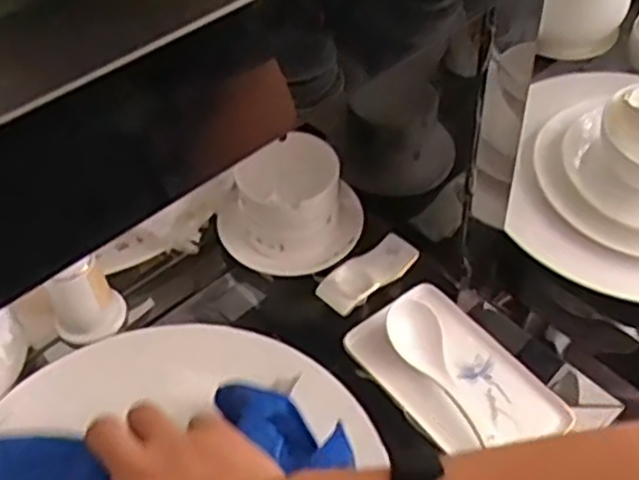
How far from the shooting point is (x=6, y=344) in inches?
19.55

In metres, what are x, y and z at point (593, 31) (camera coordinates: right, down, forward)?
(0.284, -0.216, 0.768)

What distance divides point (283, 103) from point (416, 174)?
15.3cm

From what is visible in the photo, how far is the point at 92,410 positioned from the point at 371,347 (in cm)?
18.9

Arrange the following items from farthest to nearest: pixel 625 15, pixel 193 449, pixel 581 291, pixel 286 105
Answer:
pixel 625 15
pixel 581 291
pixel 286 105
pixel 193 449

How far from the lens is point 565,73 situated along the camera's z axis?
0.757 meters

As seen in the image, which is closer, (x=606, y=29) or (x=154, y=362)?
(x=154, y=362)

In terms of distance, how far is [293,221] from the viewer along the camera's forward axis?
547mm

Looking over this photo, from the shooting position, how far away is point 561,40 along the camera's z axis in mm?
783

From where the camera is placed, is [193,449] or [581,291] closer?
[193,449]

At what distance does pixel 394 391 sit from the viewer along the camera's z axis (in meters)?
0.498

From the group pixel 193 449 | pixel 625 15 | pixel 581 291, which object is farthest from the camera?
pixel 625 15

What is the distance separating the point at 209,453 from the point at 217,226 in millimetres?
232

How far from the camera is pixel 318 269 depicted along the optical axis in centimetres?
56.7

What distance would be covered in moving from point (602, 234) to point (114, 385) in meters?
0.373

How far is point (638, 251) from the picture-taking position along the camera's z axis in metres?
0.553

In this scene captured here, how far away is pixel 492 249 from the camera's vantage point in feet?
1.973

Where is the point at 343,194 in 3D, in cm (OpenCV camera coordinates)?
(2.0, -3.7, 62.2)

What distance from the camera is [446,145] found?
2.054 ft

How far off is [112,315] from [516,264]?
0.311m

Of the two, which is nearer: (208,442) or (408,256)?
(208,442)

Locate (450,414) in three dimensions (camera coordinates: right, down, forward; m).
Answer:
(0.086, 0.114, 0.480)

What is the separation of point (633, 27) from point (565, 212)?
0.954ft
